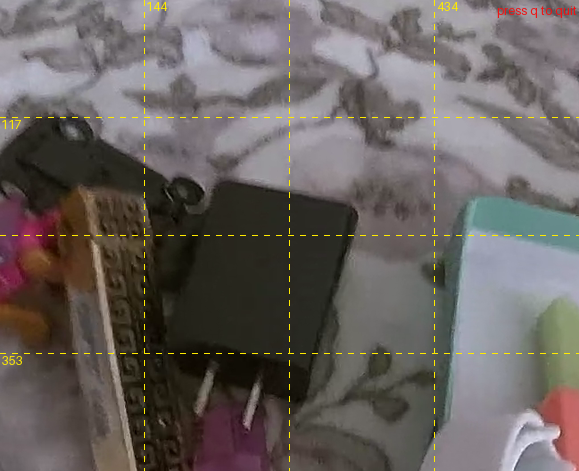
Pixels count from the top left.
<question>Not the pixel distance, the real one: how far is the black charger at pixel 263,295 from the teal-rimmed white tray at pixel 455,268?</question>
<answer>5 cm</answer>
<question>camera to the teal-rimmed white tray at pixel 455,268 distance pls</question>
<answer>14 cm</answer>
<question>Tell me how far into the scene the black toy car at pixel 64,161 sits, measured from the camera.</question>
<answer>16 cm</answer>
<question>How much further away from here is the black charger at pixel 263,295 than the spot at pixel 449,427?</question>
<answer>3 cm</answer>
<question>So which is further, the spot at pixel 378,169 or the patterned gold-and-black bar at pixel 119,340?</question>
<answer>the spot at pixel 378,169</answer>
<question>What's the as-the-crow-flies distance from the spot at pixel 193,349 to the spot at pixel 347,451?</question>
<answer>5 cm</answer>
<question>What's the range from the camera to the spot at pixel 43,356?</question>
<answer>15 cm</answer>
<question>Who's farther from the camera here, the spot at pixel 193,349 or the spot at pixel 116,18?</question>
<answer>the spot at pixel 116,18</answer>
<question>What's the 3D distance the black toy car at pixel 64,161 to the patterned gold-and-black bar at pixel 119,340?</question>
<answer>7 cm</answer>
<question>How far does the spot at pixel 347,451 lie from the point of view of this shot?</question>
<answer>14 cm</answer>
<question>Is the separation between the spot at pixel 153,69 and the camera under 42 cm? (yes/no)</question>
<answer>yes</answer>
